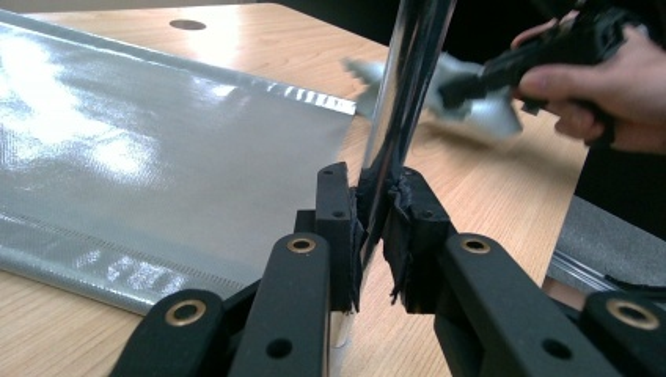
At what distance from the camera does the shiny upright post at pixel <409, 77> appear?
(1) 4 cm
(2) 8 cm
(3) 15 cm
(2) 8 cm
The surface at <420, 96> closer than 4 cm to the lens?
(1) No
(2) Yes
(1) No
What's the camera depth reading for the surface at <445, 200>?
(1) 45 cm
(2) 15 cm
(3) 26 cm
(3) 26 cm
Tell me the distance between the camera and the surface at <305, 79>.
(1) 4 cm
(2) 8 cm
(3) 40 cm
(4) 18 cm
(3) 40 cm
Say whether the surface at <203, 225> sits closer to the lens than the surface at <487, 68> does.
(1) No
(2) Yes
(2) Yes
Could you estimate how far the surface at <336, 150> is from the camera?
(1) 29 cm
(2) 101 cm
(3) 54 cm
(4) 189 cm
(1) 29 cm
depth of the surface at <242, 139>
(1) 3 cm
(2) 14 cm
(3) 7 cm
(4) 28 cm
(4) 28 cm
